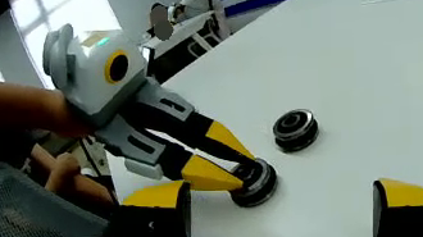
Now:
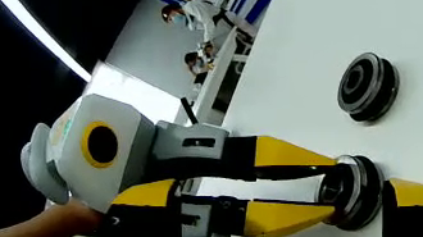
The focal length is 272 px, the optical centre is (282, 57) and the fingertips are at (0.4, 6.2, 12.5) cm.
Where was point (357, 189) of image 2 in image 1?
[261, 180]
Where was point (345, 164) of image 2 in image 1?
[259, 163]
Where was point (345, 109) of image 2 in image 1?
[275, 133]
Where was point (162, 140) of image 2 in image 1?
[146, 89]
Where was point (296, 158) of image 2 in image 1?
[232, 144]
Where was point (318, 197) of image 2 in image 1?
[234, 172]
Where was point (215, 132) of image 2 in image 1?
[186, 104]
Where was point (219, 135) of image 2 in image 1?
[189, 107]
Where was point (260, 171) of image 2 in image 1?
[206, 141]
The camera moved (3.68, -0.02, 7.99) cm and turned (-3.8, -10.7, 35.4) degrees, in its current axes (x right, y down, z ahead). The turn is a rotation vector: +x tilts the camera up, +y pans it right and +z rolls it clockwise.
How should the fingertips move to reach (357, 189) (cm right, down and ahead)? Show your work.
Match in image 1: (261, 180)
Lens distortion: significant, but it mostly cancels in the depth
With the camera's turn undone = (261, 180) rotated by (3.8, 10.7, -35.4) degrees = (379, 137)
Parallax in y = 137 - 189 = -52 px
Pixels from centre = 137 - 57 = 80 px
Depth = (focal length * move down - pixels from centre * move ahead) / parallax = (272 * (-0.02) - 80 * 7.99) / (-52) = (-5.44 - 639.2) / (-52) = -644.64 / (-52) = 12.4 cm
Right of the camera: about 3.8 cm
Down from the camera: about 6.8 cm
Offset = (right, down, depth) - fingertips = (3.8, 6.8, 12.4) - (0.4, 6.2, 12.5) = (3.4, 0.6, -0.1) cm
Would closing now pinch that exact spot? maybe
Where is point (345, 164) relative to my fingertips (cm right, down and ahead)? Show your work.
Match in image 1: (259, 163)
Lens distortion: significant, but it mostly cancels in the depth
With the camera's turn undone = (259, 163) rotated by (3.8, 10.7, -35.4) degrees = (367, 124)
Parallax in y = 124 - 164 = -40 px
Pixels from centre = 124 - 57 = 67 px
Depth = (focal length * move down - pixels from centre * move ahead) / parallax = (272 * (-0.02) - 67 * 7.99) / (-40) = (-5.44 - 535.33) / (-40) = -540.77 / (-40) = 13.5 cm
Right of the camera: about 3.4 cm
Down from the camera: about 5.8 cm
Offset = (right, down, depth) - fingertips = (3.4, 5.8, 13.5) - (0.4, 6.2, 12.5) = (3.0, -0.4, 1.0) cm
Would closing now pinch that exact spot? maybe
